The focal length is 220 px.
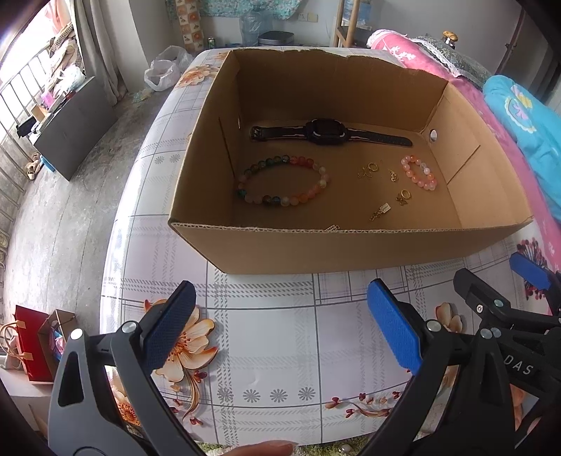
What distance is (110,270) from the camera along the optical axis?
0.188 m

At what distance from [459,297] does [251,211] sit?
26.3 centimetres

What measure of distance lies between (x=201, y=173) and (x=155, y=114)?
1.291m

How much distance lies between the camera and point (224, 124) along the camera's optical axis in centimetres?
18.0

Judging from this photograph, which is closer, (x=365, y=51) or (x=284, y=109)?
(x=284, y=109)

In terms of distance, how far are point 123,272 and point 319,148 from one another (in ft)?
0.903

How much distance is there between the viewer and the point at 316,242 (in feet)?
0.345

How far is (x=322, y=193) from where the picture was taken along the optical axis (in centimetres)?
22.9

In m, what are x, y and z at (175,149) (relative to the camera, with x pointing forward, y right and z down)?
(0.259, -0.147, -0.102)

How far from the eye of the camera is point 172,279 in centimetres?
18.9

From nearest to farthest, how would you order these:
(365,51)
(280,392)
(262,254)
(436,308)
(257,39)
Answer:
(262,254)
(280,392)
(436,308)
(365,51)
(257,39)

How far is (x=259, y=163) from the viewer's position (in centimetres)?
23.8

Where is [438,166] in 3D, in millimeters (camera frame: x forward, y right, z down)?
(255, 236, -86)

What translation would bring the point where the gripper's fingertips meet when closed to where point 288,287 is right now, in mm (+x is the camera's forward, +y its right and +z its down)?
(60, 6, 23)

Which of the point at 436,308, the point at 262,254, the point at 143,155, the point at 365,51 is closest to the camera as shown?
the point at 262,254

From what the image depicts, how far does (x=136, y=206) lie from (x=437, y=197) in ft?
1.266

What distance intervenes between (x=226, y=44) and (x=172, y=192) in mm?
1972

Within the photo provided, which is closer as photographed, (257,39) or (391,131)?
(391,131)

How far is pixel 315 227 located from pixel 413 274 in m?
0.119

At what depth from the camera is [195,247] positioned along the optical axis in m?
0.119

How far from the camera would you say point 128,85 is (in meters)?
1.113

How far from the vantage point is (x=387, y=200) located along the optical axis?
0.227 metres

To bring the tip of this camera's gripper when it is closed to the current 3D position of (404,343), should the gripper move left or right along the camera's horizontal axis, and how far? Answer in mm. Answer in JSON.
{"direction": "right", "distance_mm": 48}

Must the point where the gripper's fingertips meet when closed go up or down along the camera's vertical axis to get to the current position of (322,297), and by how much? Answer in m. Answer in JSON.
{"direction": "down", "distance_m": 0.033}

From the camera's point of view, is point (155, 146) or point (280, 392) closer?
point (280, 392)

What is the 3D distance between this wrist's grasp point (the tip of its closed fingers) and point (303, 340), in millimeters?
82

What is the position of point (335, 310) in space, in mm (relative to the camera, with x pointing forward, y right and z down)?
(182, 48, 79)
